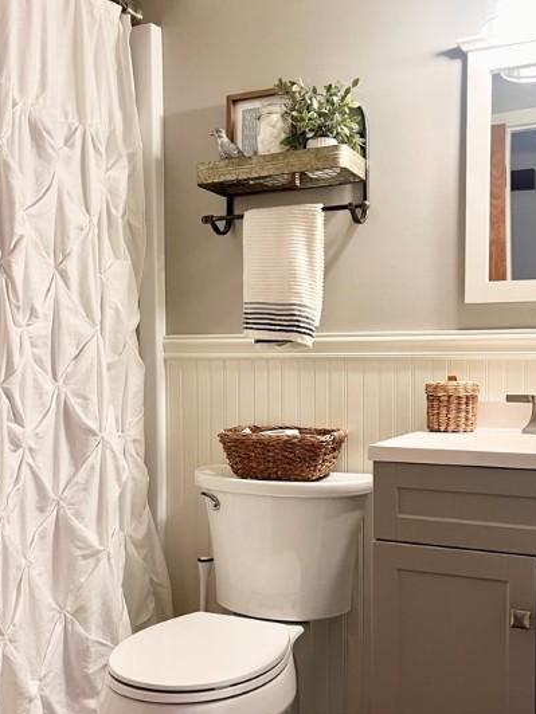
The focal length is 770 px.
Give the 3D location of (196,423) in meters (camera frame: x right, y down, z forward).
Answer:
(-0.20, 0.19, 2.20)

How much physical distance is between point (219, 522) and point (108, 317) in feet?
1.94

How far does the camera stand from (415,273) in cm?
190

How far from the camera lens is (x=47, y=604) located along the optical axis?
172 centimetres

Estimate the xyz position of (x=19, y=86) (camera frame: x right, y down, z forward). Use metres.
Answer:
(-0.54, -0.58, 1.70)

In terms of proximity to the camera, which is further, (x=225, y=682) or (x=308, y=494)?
(x=308, y=494)

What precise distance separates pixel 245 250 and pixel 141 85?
64cm

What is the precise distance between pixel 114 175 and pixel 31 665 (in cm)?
121

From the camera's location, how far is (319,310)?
193cm

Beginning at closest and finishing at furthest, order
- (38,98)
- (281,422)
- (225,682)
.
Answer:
(225,682)
(38,98)
(281,422)

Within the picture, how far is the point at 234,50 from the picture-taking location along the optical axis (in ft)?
7.05

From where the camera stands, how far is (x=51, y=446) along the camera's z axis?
5.79 ft

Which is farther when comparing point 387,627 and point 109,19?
point 109,19

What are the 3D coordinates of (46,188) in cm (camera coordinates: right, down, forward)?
(-50, -38, 177)

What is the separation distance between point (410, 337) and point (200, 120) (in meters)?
0.88

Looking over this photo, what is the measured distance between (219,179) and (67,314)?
0.53 meters

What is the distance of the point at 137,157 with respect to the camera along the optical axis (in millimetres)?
2144

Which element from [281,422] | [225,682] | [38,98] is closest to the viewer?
[225,682]

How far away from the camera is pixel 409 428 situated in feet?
6.19

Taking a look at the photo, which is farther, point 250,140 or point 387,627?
point 250,140

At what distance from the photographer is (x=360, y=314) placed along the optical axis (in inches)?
77.2

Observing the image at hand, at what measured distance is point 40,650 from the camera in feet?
5.59

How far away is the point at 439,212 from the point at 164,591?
1.27 metres
